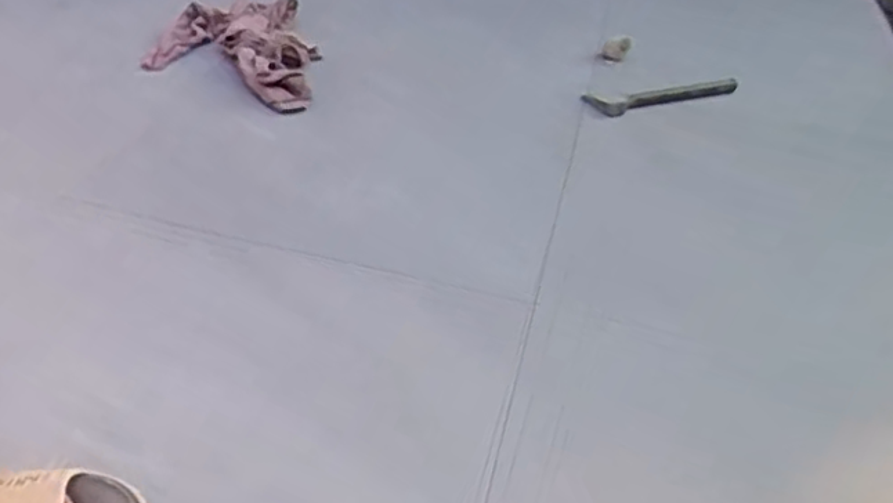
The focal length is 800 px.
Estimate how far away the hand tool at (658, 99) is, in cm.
140.2
